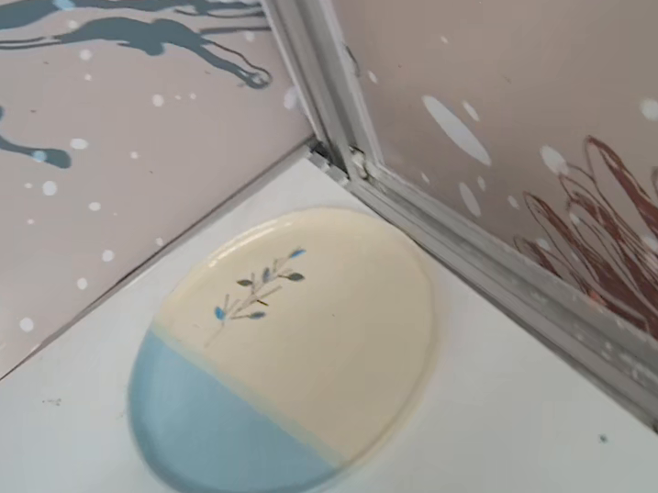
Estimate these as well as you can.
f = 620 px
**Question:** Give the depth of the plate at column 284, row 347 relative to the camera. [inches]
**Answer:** roughly 15 in

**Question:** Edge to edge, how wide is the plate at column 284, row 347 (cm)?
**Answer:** roughly 20 cm

